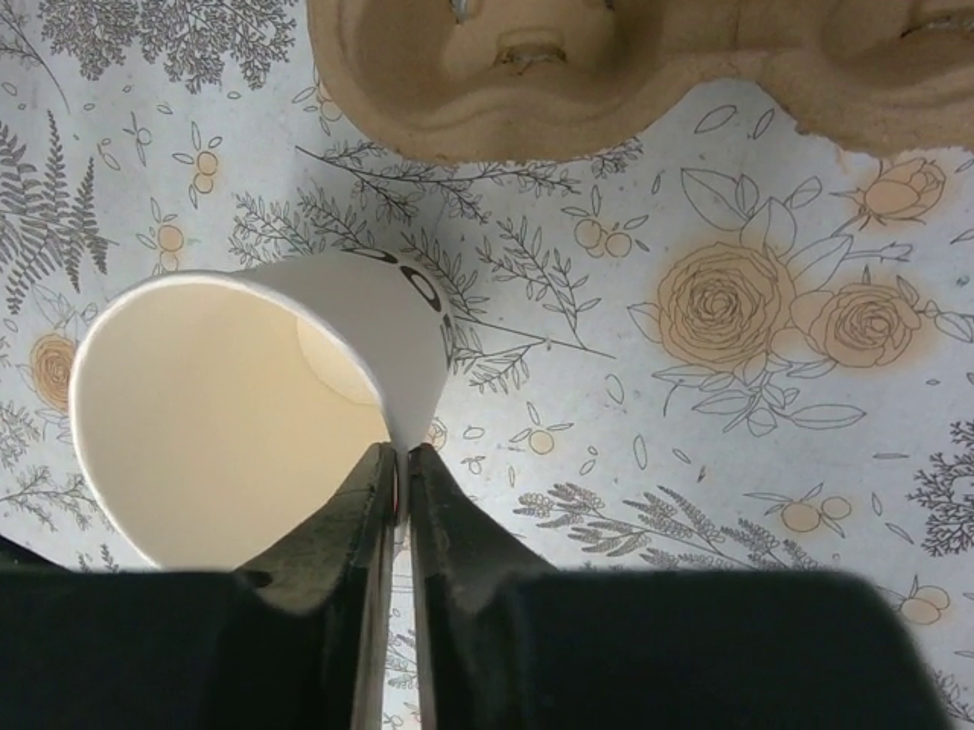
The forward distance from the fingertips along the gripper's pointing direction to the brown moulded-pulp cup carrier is 10.9 centimeters.
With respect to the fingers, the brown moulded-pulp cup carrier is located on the right.
